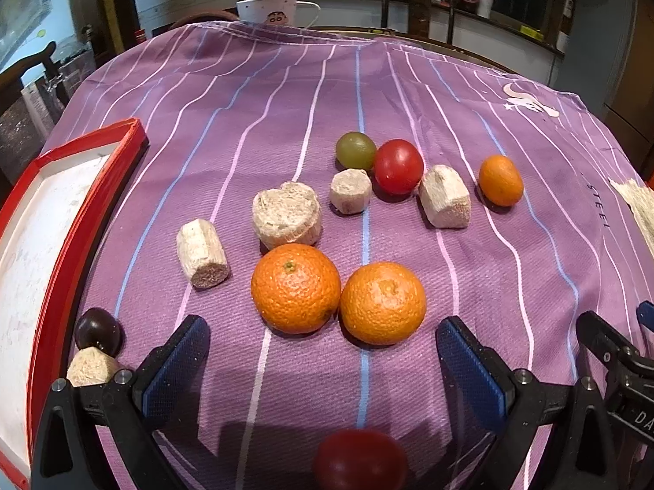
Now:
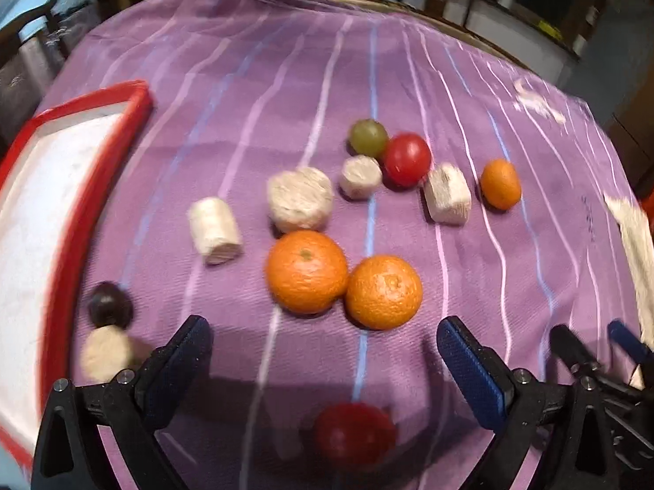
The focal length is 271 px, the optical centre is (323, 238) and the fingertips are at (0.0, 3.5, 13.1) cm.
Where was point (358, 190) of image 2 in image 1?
[349, 203]
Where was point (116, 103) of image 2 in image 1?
[112, 142]
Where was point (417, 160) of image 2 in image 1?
[408, 165]
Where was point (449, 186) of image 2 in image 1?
[444, 186]
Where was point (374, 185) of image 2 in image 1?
[365, 195]
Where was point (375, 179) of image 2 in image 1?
[364, 189]
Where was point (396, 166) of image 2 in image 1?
[386, 174]
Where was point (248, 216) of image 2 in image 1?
[236, 239]
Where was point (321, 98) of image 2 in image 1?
[308, 122]
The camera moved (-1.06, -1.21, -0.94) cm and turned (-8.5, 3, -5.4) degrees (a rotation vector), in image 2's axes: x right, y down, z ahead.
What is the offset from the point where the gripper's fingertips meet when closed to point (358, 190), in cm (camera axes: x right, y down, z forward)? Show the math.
Same point in image 1: (349, 203)
Lens distortion: small
Corrected for the turn = (349, 203) rotated by (8.5, -3, 5.4) degrees = (340, 163)
Parallax in y = 163 − 190 = -27 px
Pixels from centre = 163 − 238 = -75 px
Depth = (focal length × move down − pixels from centre × move ahead) ÷ parallax = (271 × (-1.21) − (-75) × (-0.94)) ÷ (-27) = (-327.91 − 70.5) ÷ (-27) = -398.41 ÷ (-27) = 14.8 cm
Right of the camera = (x − centre x) × depth ÷ focal length = (358 − 323) × 14.8 ÷ 271 = 1.9 cm
Down from the camera = (y − centre y) × depth ÷ focal length = (190 − 238) × 14.8 ÷ 271 = -2.6 cm
From the fingertips = (right, down, depth) − fingertips = (1.9, -2.6, 14.8) − (0.0, 3.5, 13.1) = (1.9, -6.1, 1.7) cm
Between the fingers? no
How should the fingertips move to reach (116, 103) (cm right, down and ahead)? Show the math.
Same point in image 1: (112, 142)
Lens distortion: too large to triangulate
Estimated depth ≈ 17.5 cm
Right of the camera ≈ -19.6 cm
Down from the camera ≈ -12.8 cm
From the fingertips = (right, down, depth) − fingertips = (-19.6, -12.8, 17.5) − (0.0, 3.5, 13.1) = (-19.6, -16.3, 4.4) cm
Between the fingers? no
